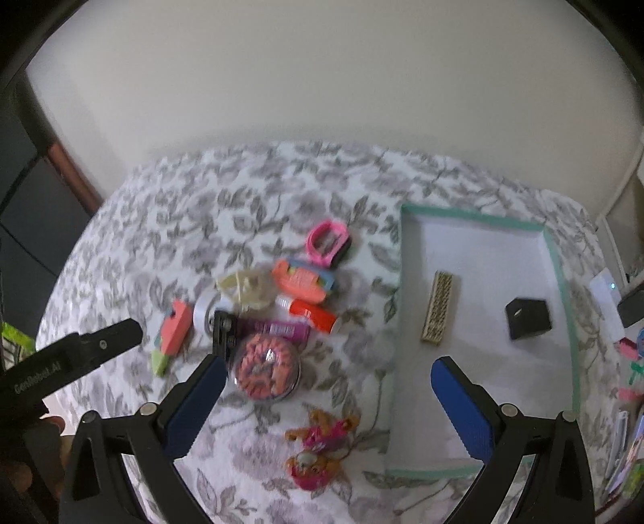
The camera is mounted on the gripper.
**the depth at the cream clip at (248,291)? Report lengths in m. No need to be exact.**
0.26 meters

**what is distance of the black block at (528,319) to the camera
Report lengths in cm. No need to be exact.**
20 centimeters

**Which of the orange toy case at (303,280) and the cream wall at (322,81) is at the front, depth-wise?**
The orange toy case

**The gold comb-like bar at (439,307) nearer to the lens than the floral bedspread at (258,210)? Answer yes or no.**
Yes

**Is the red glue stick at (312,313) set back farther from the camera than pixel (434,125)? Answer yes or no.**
No

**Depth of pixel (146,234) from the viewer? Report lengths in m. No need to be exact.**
0.39 meters

